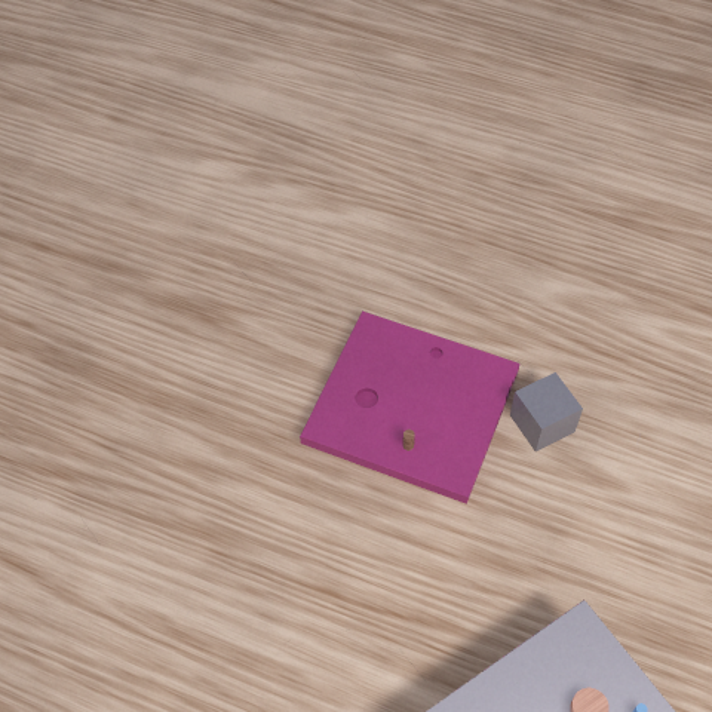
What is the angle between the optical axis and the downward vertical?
33 deg
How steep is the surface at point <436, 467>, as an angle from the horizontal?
0 deg
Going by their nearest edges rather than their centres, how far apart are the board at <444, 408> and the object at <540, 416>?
0.4cm
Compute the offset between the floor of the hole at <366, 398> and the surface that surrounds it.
0.4cm
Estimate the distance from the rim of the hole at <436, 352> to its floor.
0.3cm
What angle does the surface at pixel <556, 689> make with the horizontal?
0 deg
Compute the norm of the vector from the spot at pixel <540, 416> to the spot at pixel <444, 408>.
5.4cm
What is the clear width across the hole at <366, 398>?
1.3cm
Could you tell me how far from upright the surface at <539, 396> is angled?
90 deg
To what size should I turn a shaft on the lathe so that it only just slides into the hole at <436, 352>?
0.7cm
